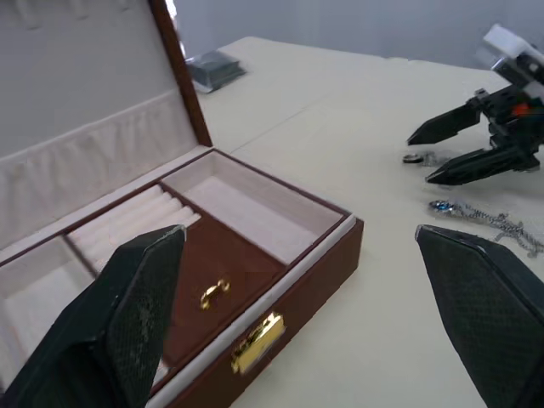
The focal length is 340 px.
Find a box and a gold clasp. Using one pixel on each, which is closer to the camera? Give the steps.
Box: pixel (110, 161), depth ~ 29.9 cm
Gold clasp: pixel (223, 286), depth ~ 19.9 cm
Compare the depths: 19.9 < 29.9
Answer: gold clasp
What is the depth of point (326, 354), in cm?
22.2
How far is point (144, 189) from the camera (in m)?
0.297
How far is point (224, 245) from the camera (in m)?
0.227
